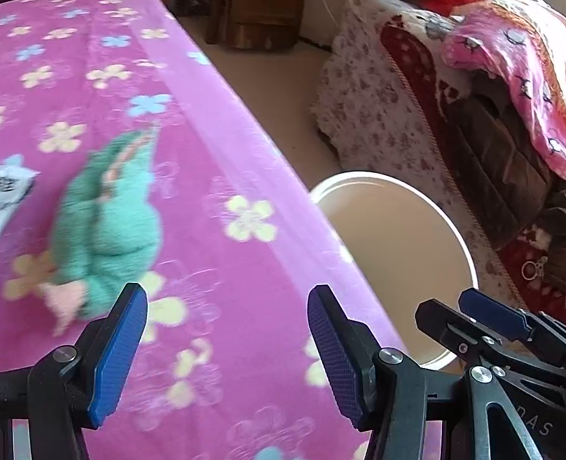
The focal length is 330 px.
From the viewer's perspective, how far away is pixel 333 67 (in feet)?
2.861

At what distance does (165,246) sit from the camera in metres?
0.196

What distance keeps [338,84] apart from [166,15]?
0.596m

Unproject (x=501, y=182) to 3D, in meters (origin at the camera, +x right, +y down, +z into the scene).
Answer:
(0.409, -0.079, 0.507)

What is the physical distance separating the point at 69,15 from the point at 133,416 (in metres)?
0.527

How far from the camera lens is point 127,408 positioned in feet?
0.448

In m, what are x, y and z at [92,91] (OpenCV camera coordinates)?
(-0.177, -0.133, 0.256)

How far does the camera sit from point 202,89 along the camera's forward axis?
30.1 cm

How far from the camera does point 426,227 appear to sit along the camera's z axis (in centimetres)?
45.7

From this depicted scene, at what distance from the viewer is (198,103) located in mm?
286

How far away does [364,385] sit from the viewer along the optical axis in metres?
0.075

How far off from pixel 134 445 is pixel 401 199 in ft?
1.417

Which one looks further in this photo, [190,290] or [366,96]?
[366,96]

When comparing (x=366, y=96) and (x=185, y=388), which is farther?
(x=366, y=96)

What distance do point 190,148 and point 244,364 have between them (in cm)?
16.8

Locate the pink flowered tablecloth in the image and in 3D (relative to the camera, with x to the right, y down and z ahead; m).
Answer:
(178, 131), at (-0.086, -0.082, 0.256)

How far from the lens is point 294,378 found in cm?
17.5

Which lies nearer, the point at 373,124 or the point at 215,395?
the point at 215,395
